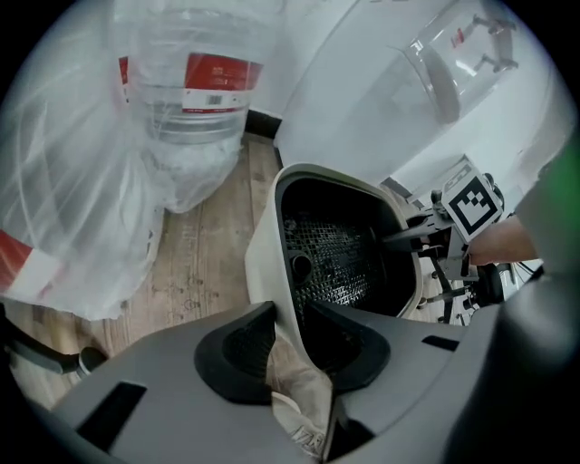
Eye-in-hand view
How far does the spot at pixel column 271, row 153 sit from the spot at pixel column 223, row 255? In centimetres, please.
around 34.4 cm
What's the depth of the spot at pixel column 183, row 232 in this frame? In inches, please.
around 9.1 in
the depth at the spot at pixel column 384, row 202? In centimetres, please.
around 19.7 cm
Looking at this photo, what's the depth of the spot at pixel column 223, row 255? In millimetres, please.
around 249 mm
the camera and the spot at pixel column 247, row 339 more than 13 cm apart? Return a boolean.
false
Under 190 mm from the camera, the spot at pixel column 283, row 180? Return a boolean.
true
